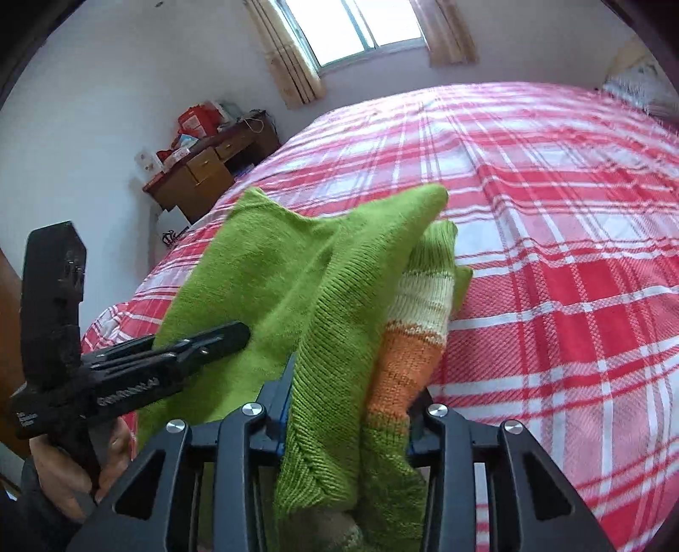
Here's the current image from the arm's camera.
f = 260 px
The distance between the lens and the point at x=303, y=139 is 77.9 cm.
In this image, the depth of the point at x=412, y=348 is roughly 9.3 cm.
The point at x=461, y=342 has a depth from the camera of 14.1 cm.
The distance between the lens and the point at x=395, y=183 is 30.6 cm.
The point at x=493, y=277 is more remote from the camera than the point at x=353, y=288 by 6.9 cm.
The camera depth at the point at x=500, y=236 is 18.3 cm.
